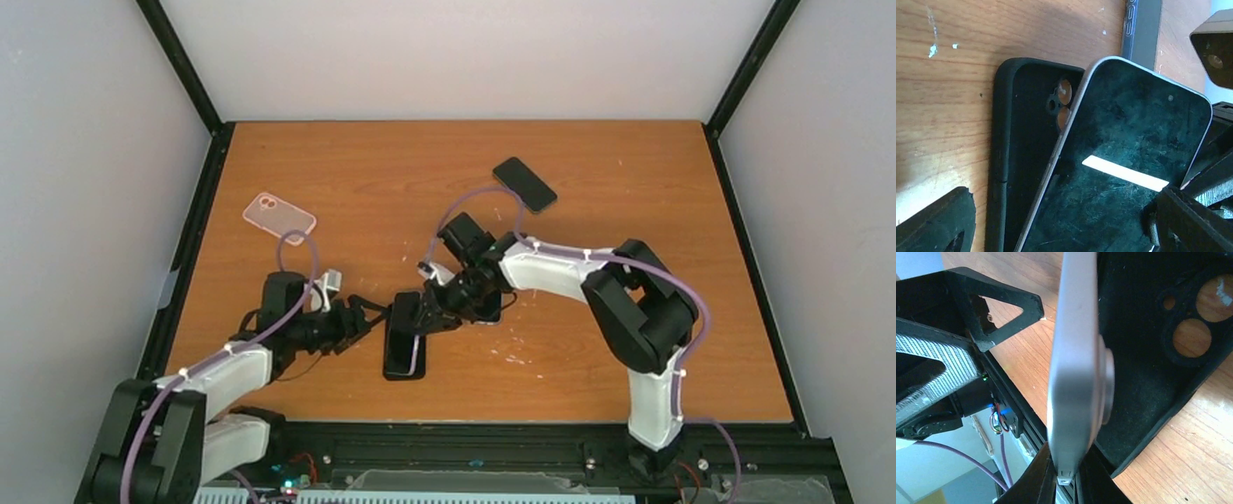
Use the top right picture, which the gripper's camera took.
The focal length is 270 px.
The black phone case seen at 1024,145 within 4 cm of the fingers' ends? No.
